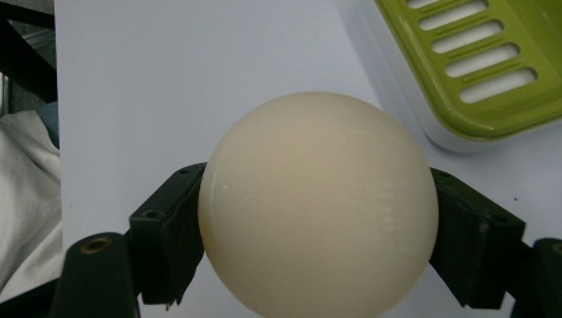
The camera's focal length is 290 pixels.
Input: distance from the spot at pixel [536, 25] to the spot at pixel [416, 240]? (in meters) Just the number.
Output: 0.167
Input: Depth reading at the spot at pixel [536, 25]? (in meters) Just the number.
Output: 0.159
Input: Judging by depth only, is the spot at pixel [139, 149] nearer to the viewer than the spot at pixel [540, 167]? Return a boolean.
Output: false
Input: Depth to the spot at pixel [64, 182], please. (in meters) Just the number.
Output: 0.200
Input: Could you check which is nearer to the camera, the spot at pixel [416, 240] or the spot at pixel [484, 118]?
Output: spot at pixel [416, 240]
Input: From where this photo was taken, how far away is the spot at pixel [373, 278]? (in meters) Just the number.
Output: 0.069
